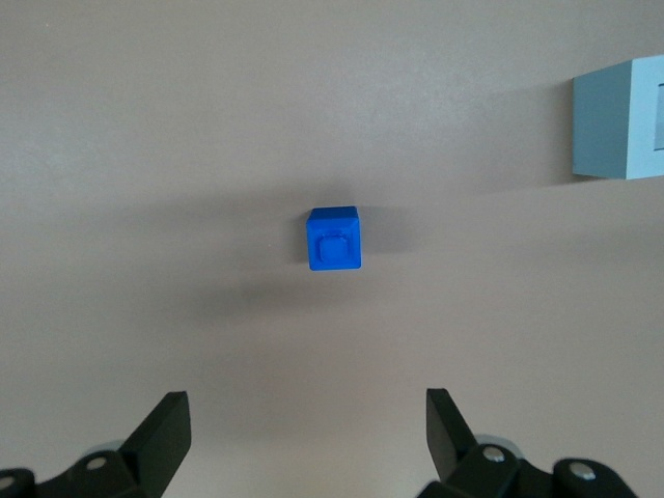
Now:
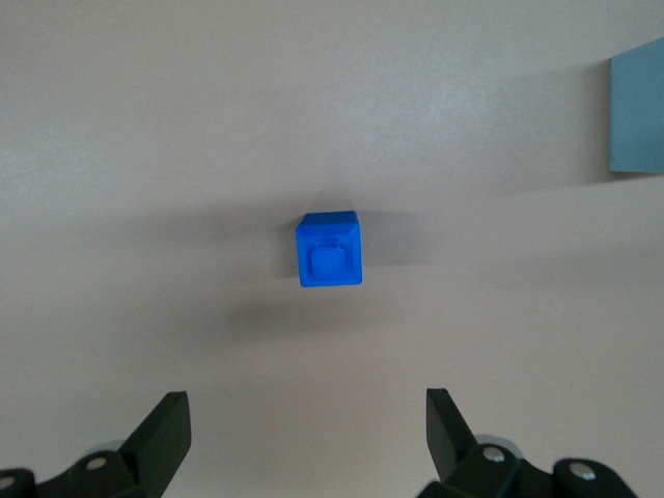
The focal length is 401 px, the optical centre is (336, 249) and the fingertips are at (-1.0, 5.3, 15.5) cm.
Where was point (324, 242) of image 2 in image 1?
[329, 233]
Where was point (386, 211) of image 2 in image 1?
[382, 206]
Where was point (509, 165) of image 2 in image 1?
[488, 168]
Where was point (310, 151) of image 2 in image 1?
[317, 155]
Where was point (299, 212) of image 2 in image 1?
[307, 206]
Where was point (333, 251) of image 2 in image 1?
[337, 241]
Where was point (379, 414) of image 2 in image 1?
[376, 380]
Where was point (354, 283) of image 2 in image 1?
[354, 268]
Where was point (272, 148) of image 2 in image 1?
[283, 152]
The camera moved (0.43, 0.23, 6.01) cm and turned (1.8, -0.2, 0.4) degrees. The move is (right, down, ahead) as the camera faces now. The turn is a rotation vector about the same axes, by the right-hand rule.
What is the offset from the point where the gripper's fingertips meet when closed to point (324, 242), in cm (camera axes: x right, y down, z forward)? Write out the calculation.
Match in image 1: (329, 233)
Lens distortion: small
Corrected for the turn = (329, 233) rotated by (-1.8, 0.2, -0.4) degrees = (330, 246)
Disparity in x = 330 − 324 = 6 px, too small to triangulate
Depth ≈ 27.8 cm
Right of the camera = (x − centre x) × depth ÷ focal length = (324 − 336) × 27.8 ÷ 401 = -0.8 cm
Down from the camera = (y − centre y) × depth ÷ focal length = (242 − 249) × 27.8 ÷ 401 = -0.5 cm
From the fingertips = (right, down, depth) − fingertips = (-0.8, -0.5, 27.8) − (-1.0, 5.3, 15.5) = (0.2, -5.8, 12.3) cm
Would closing now pinch that exact spot? no
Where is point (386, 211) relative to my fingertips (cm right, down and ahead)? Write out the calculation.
Match in image 1: (382, 206)
Lens distortion: small
Corrected for the turn = (382, 206) rotated by (-1.8, 0.2, -0.4) degrees = (383, 218)
Disparity in y = 218 − 211 = 7 px, too small to triangulate
Depth ≈ 34.6 cm
Right of the camera = (x − centre x) × depth ÷ focal length = (386 − 336) × 34.6 ÷ 401 = 4.3 cm
Down from the camera = (y − centre y) × depth ÷ focal length = (211 − 249) × 34.6 ÷ 401 = -3.3 cm
From the fingertips = (right, down, depth) − fingertips = (4.3, -3.3, 34.6) − (-1.0, 5.3, 15.5) = (5.3, -8.6, 19.1) cm
Would closing now pinch that exact spot? no
